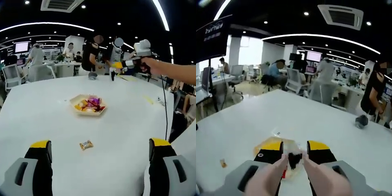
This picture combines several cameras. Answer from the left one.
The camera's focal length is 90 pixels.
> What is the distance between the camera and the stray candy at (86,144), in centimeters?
About 26.5 centimeters.
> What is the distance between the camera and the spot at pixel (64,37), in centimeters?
About 475.1 centimeters.
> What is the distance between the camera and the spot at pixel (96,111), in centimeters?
About 44.0 centimeters.
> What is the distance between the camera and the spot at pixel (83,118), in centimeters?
About 40.1 centimeters.
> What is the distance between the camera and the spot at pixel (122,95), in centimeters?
About 74.5 centimeters.
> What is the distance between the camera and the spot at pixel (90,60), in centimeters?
About 120.3 centimeters.
